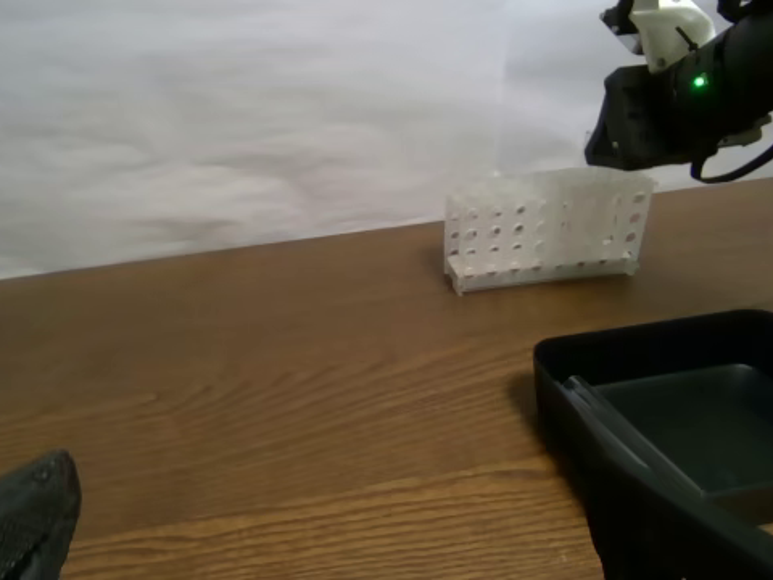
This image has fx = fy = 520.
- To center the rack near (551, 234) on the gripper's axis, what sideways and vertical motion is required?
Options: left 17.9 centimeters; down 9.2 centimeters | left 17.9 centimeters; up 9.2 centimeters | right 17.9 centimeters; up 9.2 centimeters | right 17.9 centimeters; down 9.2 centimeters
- right 17.9 centimeters; down 9.2 centimeters
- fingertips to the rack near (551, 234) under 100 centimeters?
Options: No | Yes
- Yes
